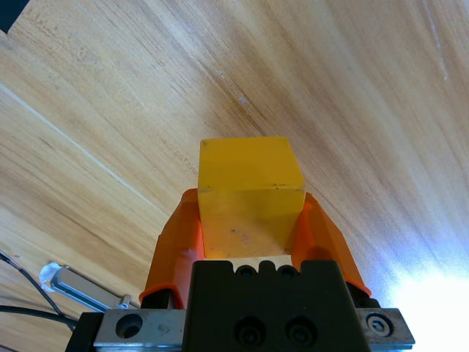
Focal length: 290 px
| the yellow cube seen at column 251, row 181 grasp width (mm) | 41 |
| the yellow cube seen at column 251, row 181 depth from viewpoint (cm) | 11 |
